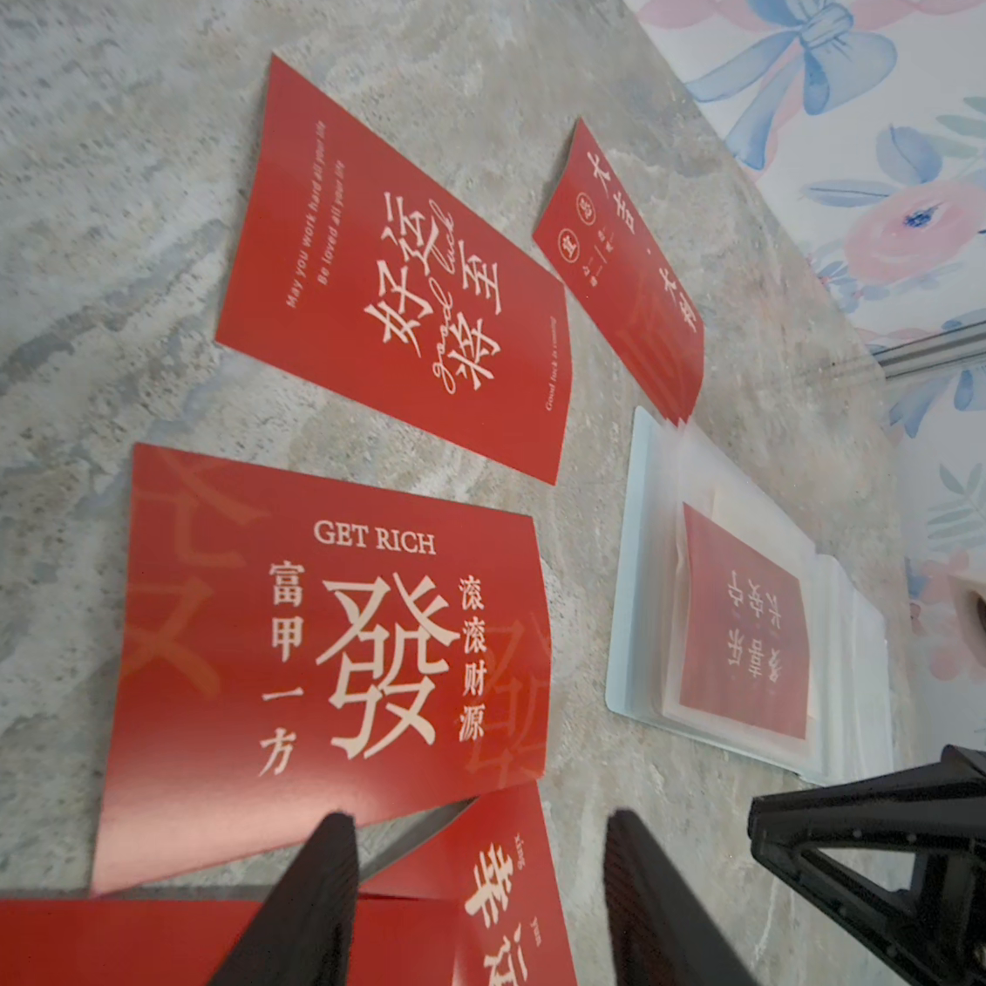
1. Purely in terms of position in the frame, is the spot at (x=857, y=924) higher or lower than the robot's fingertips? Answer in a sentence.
The spot at (x=857, y=924) is lower in the frame.
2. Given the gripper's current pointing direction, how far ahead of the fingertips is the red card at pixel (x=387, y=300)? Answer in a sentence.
The approach-axis offset between the TCP and the red card at pixel (x=387, y=300) is 0.136 m.
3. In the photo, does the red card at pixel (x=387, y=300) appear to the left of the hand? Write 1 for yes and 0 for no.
1
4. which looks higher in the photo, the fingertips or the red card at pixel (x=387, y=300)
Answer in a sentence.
The red card at pixel (x=387, y=300) is higher in the photo.
